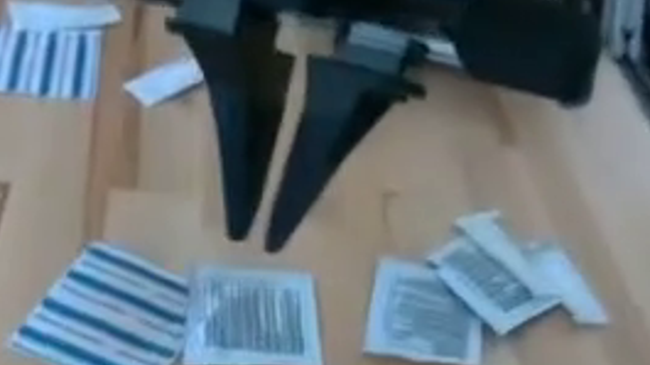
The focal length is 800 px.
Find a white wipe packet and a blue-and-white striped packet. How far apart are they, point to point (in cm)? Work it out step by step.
White wipe packet: at (256, 304), depth: about 33.0 cm
Blue-and-white striped packet: at (101, 329), depth: about 31.0 cm
Offset in the image plane: about 6.0 cm
Depth offset = 33.0 - 31.0 = 2.0 cm
Distance = sqrt(offset in the image plane^2 + depth offset^2) = sqrt(6.0^2 + 2.0^2) = 6.3 cm
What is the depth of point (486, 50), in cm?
22.5
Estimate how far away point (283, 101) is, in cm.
29.4
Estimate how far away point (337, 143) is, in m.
0.262
